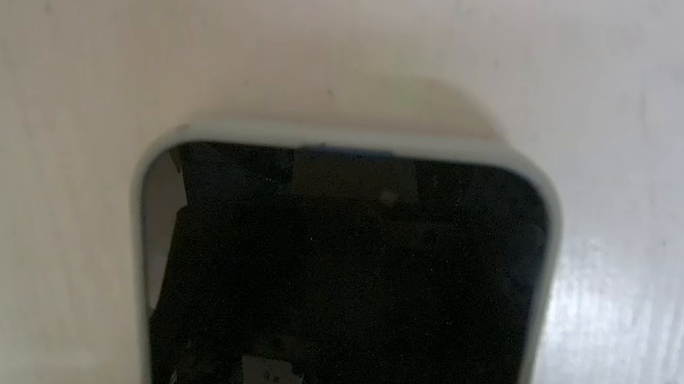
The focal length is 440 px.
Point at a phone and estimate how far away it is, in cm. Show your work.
Pixel: (347, 267)
Edge pixels: (141, 341), (537, 341)
Apparent size = 537 - 141 = 396 px
Actual size ≈ 7.6 cm
Distance = focal length * actual size / apparent size = 440 * 7.6 / 396 = 8.4 cm
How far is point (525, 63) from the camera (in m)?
0.080
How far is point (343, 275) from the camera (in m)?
0.083
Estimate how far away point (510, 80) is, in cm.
8.1
